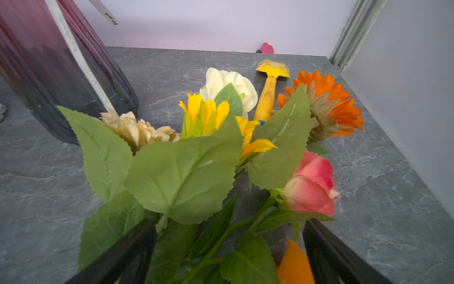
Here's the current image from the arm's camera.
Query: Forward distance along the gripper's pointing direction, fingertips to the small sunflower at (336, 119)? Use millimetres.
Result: 95 millimetres
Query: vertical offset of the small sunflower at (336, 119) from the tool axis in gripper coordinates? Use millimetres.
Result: 29 millimetres up
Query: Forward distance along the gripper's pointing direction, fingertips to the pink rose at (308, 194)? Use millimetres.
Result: 28 millimetres
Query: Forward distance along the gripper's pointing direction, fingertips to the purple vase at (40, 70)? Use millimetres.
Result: 85 millimetres
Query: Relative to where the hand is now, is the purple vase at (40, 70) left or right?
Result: left
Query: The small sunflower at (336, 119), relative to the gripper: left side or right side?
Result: right
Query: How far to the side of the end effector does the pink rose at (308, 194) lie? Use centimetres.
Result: 6.0 centimetres to the right
